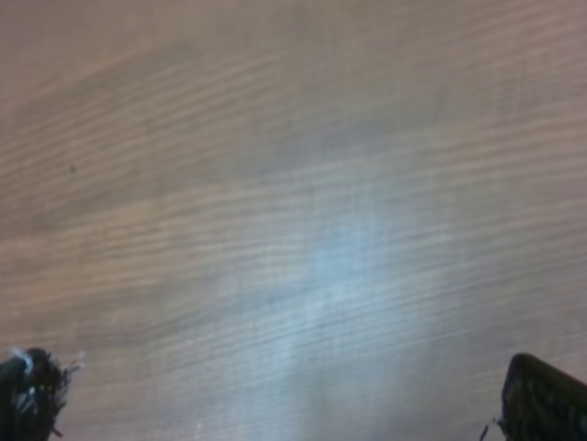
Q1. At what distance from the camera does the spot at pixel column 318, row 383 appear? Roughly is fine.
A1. Around 25 centimeters.

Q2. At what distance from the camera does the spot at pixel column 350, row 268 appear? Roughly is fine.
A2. Around 27 centimeters.

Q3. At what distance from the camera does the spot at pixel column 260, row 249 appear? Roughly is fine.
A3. Around 28 centimeters.

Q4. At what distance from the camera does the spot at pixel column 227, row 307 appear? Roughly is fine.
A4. Around 27 centimeters.

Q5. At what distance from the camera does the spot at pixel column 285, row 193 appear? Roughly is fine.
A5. Around 28 centimeters.

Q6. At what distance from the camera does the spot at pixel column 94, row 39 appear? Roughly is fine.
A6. Around 34 centimeters.

